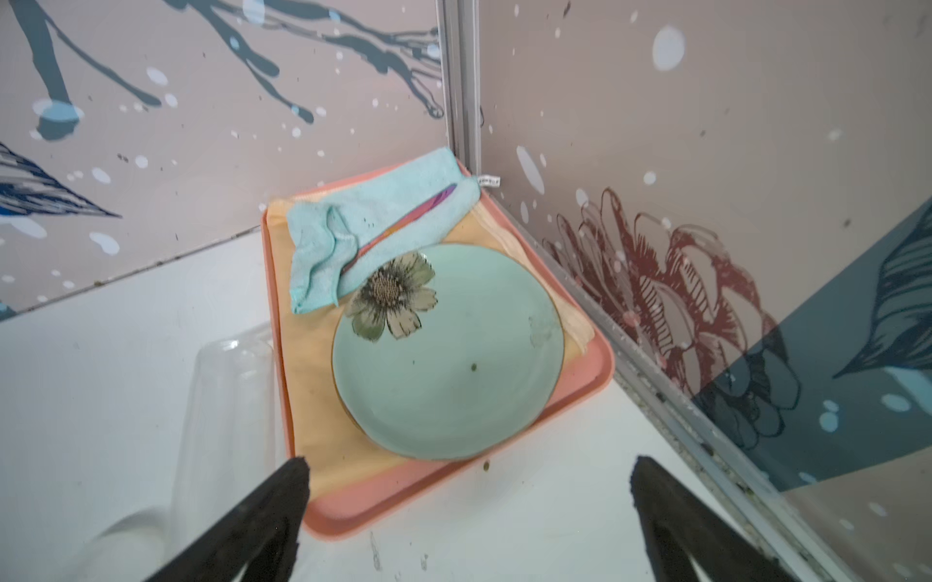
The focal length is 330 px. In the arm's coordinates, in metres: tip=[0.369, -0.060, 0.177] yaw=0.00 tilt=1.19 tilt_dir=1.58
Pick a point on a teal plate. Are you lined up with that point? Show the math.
Teal plate: pixel (448, 342)
Where the gripper would land if lowered vertically: (473, 542)
Gap right in the picture ≈ -0.022 m
Gap up in the picture ≈ 0.136 m
Picture right, in the arm's axes = (cos(yaw), sin(yaw)) = (cos(0.00), sin(0.00)) = (1.000, 0.000)
Picture up, in the arm's axes = (-sin(yaw), cos(yaw)) = (0.000, 1.000)
Move = gap right × picture right + gap up × picture up = -0.022 × (1.000, 0.000) + 0.136 × (0.000, 1.000) = (-0.022, 0.136) m
Goal = tip + move = (0.369, -0.060) + (-0.022, 0.136) = (0.347, 0.076) m
Length of the move = √((-0.022)² + 0.136²) = 0.138 m
Lined up (within 0.02 m)? 0.138 ≥ 0.02, so no
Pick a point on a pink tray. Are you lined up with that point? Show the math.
Pink tray: pixel (338, 514)
Where the gripper would land if lowered vertically: (473, 542)
Gap right in the picture ≈ -0.094 m
Gap up in the picture ≈ 0.014 m
Picture right, in the arm's axes = (cos(yaw), sin(yaw)) = (cos(0.00), sin(0.00)) = (1.000, 0.000)
Picture up, in the arm's axes = (-sin(yaw), cos(yaw)) = (0.000, 1.000)
Move = gap right × picture right + gap up × picture up = -0.094 × (1.000, 0.000) + 0.014 × (0.000, 1.000) = (-0.094, 0.014) m
Goal = tip + move = (0.369, -0.060) + (-0.094, 0.014) = (0.275, -0.046) m
Length of the move = √((-0.094)² + 0.014²) = 0.095 m
Lined up (within 0.02 m)? 0.095 ≥ 0.02, so no
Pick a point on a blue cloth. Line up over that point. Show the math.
Blue cloth: pixel (335, 225)
Where the gripper would land if lowered vertically: (473, 542)
Gap right in the picture ≈ -0.158 m
Gap up in the picture ≈ 0.274 m
Picture right, in the arm's axes = (cos(yaw), sin(yaw)) = (cos(0.00), sin(0.00)) = (1.000, 0.000)
Picture up, in the arm's axes = (-sin(yaw), cos(yaw)) = (0.000, 1.000)
Move = gap right × picture right + gap up × picture up = -0.158 × (1.000, 0.000) + 0.274 × (0.000, 1.000) = (-0.158, 0.274) m
Goal = tip + move = (0.369, -0.060) + (-0.158, 0.274) = (0.211, 0.214) m
Length of the move = √((-0.158)² + 0.274²) = 0.316 m
Lined up before the move (within 0.02 m)? 0.316 ≥ 0.02, so no
